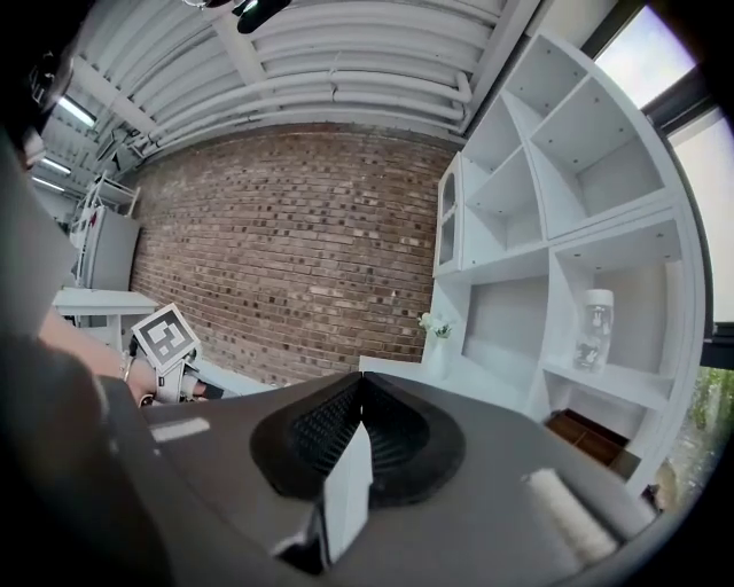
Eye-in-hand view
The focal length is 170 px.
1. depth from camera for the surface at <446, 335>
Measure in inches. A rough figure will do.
The camera is separated from the surface at <446, 335> by 28 inches.
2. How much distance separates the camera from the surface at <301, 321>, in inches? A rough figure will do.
The surface at <301, 321> appears at a camera distance of 41 inches.
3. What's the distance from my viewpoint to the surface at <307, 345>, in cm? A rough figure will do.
The camera is separated from the surface at <307, 345> by 102 centimeters.
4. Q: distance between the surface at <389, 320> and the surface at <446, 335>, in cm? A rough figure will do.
A string stretched from the surface at <389, 320> to the surface at <446, 335> would measure 39 centimeters.
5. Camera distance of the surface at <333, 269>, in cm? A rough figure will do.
The surface at <333, 269> sits 105 centimeters from the camera.
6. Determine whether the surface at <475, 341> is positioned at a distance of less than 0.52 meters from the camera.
Nope.
